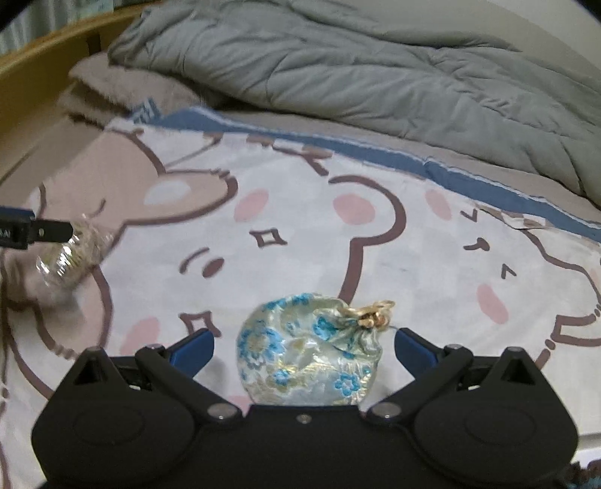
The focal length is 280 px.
Distance of the grey quilt at x=376, y=64 from the lens (cm)? 45.7
How much further from the camera does the plastic packet at x=73, y=256 appear to be than the brocade pouch at x=306, y=361 (cm)? 4.7
Range to the printed cloth at x=301, y=226 (cm)? 26.6
Please compute the straight-line distance between the grey quilt at x=376, y=64 and the plastic packet at x=73, y=256. I need it in cm. 60.1
please estimate depth for the surface at x=274, y=81
I need it in cm. 45.1
